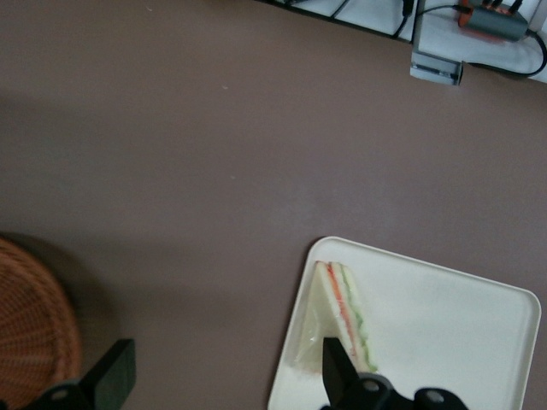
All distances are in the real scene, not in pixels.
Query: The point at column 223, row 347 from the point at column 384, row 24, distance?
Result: 50.4 centimetres
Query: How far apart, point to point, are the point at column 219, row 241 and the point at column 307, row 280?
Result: 12.9 centimetres
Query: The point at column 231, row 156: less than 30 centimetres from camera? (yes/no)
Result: no
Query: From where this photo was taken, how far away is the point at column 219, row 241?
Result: 43.3 centimetres
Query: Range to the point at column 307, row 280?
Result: 44.8 centimetres
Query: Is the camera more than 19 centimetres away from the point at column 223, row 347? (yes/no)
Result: yes
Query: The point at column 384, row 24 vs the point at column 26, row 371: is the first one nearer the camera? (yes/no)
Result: no
